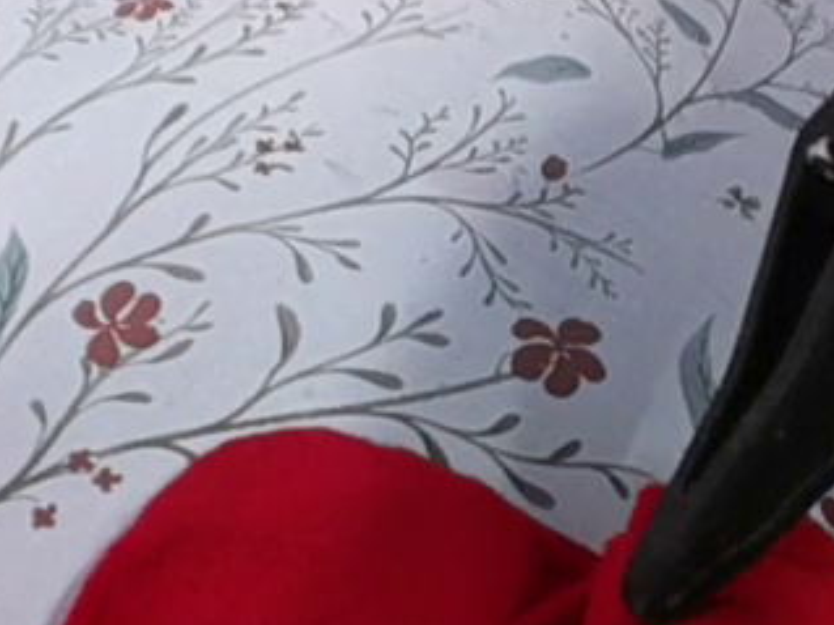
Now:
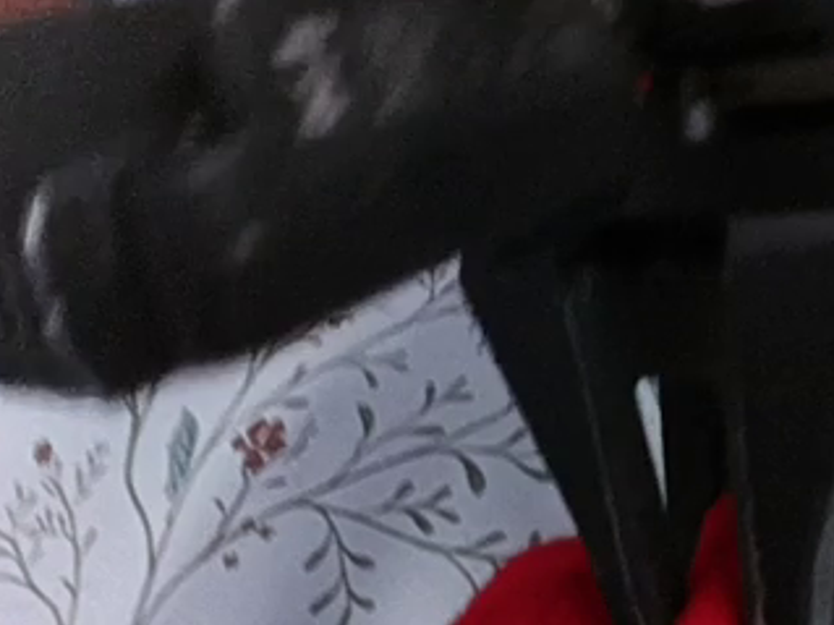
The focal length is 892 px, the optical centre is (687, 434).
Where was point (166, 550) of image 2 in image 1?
out of view
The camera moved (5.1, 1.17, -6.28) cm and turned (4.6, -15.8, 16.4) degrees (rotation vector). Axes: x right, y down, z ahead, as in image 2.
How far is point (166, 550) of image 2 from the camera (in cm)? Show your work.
Same point in image 1: out of view, so can't triangulate
Estimated depth ≈ 17.8 cm
